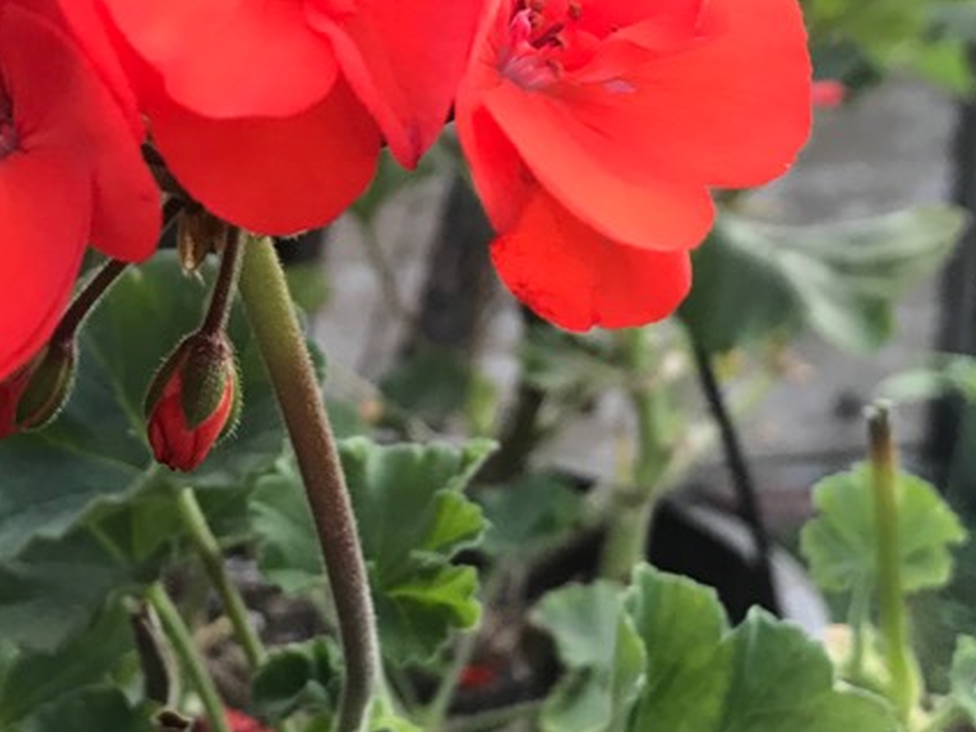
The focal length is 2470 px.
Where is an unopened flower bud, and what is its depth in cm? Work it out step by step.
Position in the image: (192, 400)
Opposite edges: (174, 469), (213, 333)
Apparent size = √((213 − 174)² + (469 − 333)²) = 141 px
True size ≈ 1.3 cm
Depth = focal length × true size ÷ apparent size = 2470 × 1.3 ÷ 141 = 22.8 cm
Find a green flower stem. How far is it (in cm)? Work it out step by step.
Position in the image: (314, 474)
Opposite edges: (259, 238), (361, 728)
Apparent size = √((361 − 259)² + (728 − 238)²) = 501 px
True size ≈ 4.8 cm
Depth = focal length × true size ÷ apparent size = 2470 × 4.8 ÷ 501 = 23.7 cm
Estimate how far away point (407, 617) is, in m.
0.305
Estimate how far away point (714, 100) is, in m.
0.220
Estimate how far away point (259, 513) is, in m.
0.319
